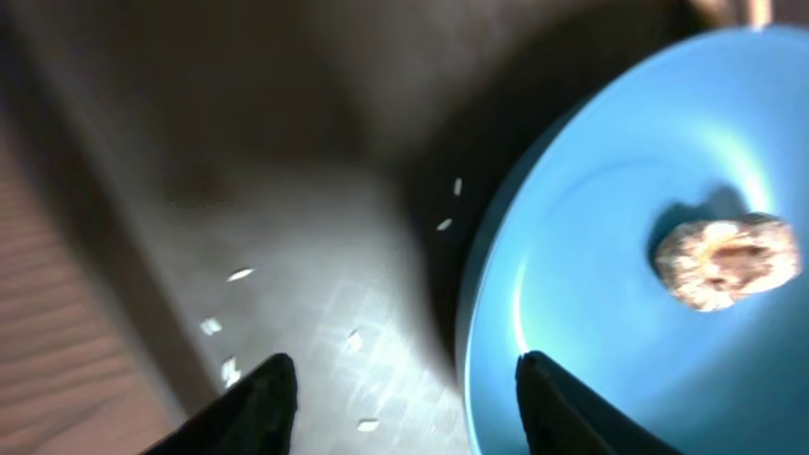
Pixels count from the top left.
The blue plate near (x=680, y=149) — how far ahead of the fingertips along the approach axis (m)?
Answer:
0.098 metres
I need to point straight at the blue plate. How much left/right, how much up/down (m)?
Answer:
right by 0.115 metres, up by 0.026 metres
